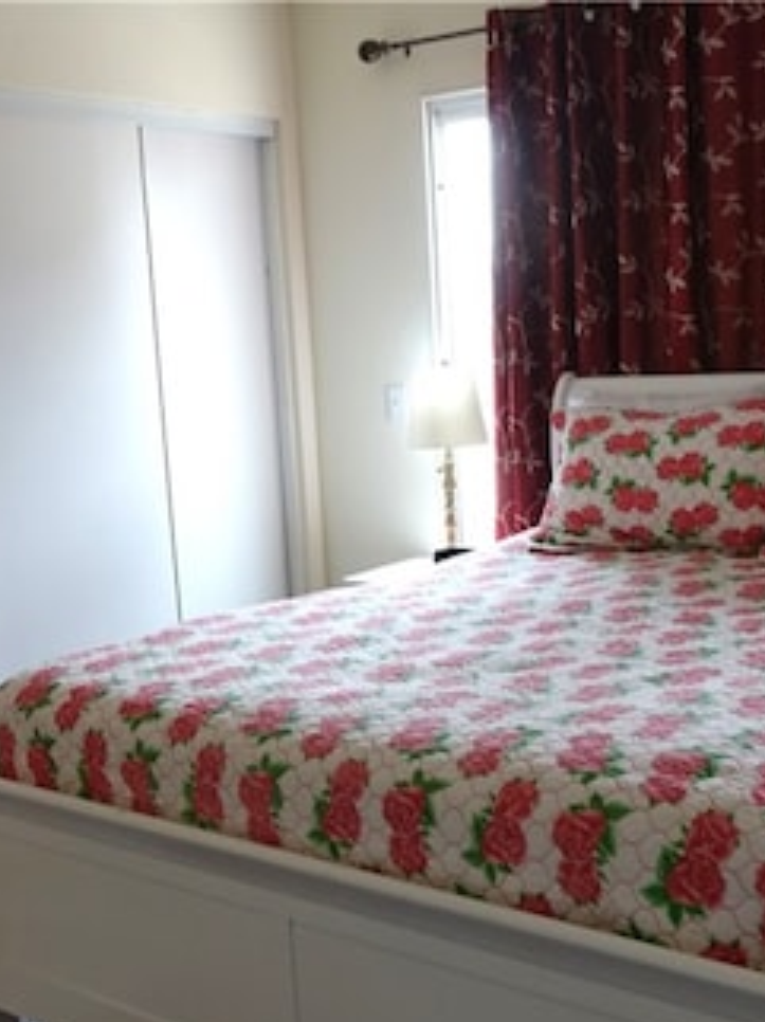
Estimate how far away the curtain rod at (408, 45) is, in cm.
423.0
